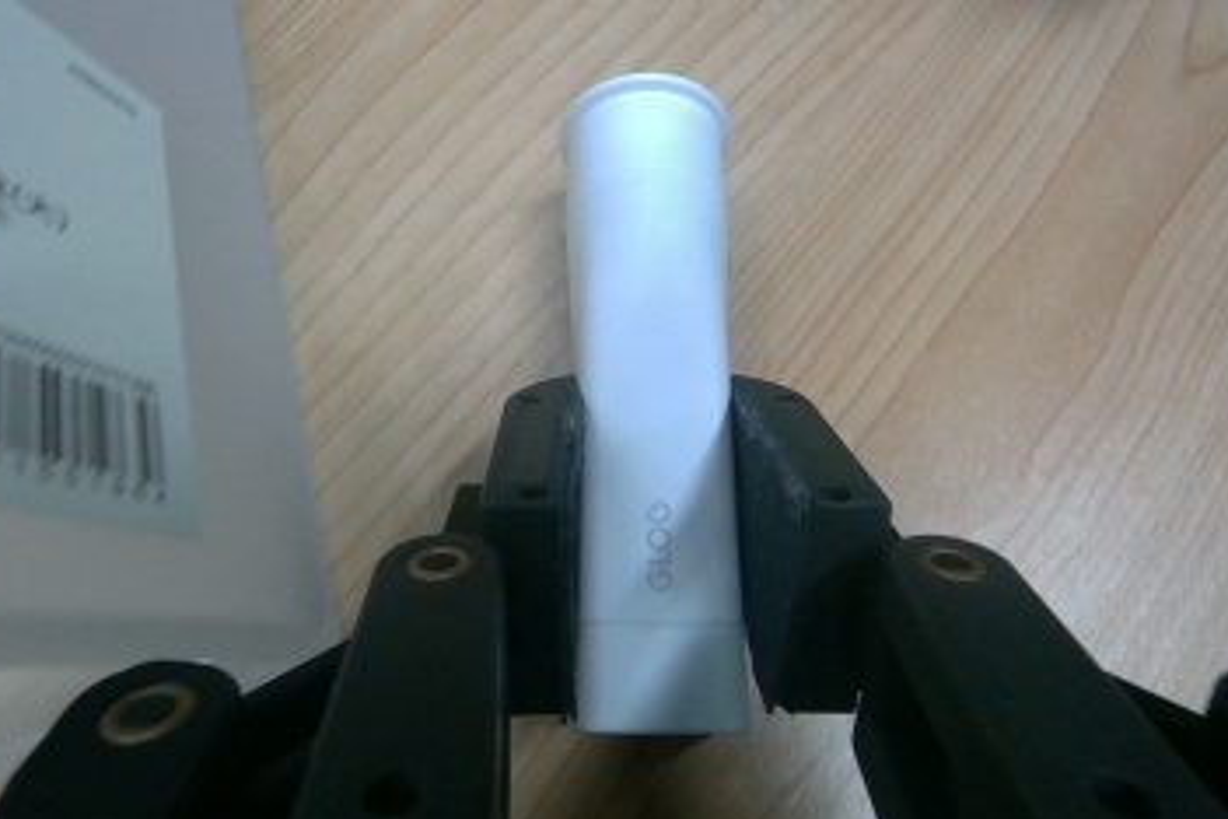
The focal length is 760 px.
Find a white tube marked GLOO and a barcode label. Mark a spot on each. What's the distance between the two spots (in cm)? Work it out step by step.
White tube marked GLOO: pixel (652, 400), depth ≈ 8.9 cm
Barcode label: pixel (5, 316), depth ≈ 5.9 cm
Offset in the image plane ≈ 5.4 cm
Depth offset = 8.9 - 5.9 = 3.0 cm
Straight-line distance = √(offset in the image plane² + depth offset²) = √(5.4² + 3.0²) = 6.2 cm
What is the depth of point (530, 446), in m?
0.083
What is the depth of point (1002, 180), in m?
0.132
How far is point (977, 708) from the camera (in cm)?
5.3
